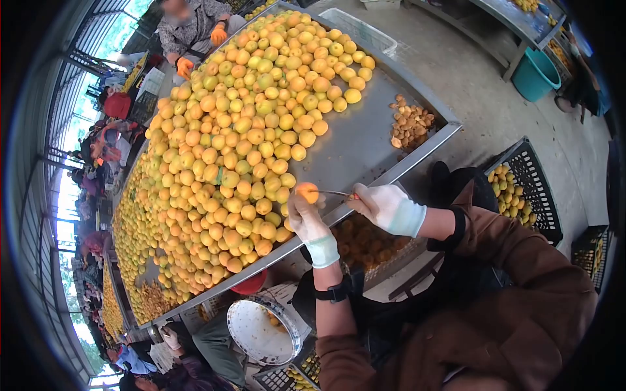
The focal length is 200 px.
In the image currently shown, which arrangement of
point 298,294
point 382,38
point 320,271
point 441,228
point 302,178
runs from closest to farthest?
point 441,228 < point 320,271 < point 298,294 < point 302,178 < point 382,38

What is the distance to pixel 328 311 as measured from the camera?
1.094ft

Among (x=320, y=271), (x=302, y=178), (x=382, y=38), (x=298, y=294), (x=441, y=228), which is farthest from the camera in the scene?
(x=382, y=38)

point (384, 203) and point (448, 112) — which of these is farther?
point (448, 112)

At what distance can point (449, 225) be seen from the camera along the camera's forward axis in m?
0.281

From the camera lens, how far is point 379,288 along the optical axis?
2.554ft

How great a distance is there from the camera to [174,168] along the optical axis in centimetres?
46.4

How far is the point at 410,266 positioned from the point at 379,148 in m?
0.570

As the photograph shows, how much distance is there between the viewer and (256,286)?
84.7cm

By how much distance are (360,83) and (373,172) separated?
9.70 inches

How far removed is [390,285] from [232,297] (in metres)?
0.814

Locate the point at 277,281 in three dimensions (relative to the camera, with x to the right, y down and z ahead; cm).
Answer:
(-20.1, 47.8, 91.3)

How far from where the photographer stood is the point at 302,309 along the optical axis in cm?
38.5

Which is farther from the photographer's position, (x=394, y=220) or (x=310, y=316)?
(x=310, y=316)

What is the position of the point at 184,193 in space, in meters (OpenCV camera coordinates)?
(-0.377, 0.022, 0.478)

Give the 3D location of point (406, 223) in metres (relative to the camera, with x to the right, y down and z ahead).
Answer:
(0.144, 0.061, 0.298)

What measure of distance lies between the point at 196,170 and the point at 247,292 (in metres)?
0.693

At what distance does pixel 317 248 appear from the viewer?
34.0 cm

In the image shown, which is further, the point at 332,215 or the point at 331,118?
the point at 331,118

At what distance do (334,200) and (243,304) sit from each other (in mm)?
605

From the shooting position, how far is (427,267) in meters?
0.689

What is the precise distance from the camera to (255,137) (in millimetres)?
491

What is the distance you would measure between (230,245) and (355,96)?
0.499 m
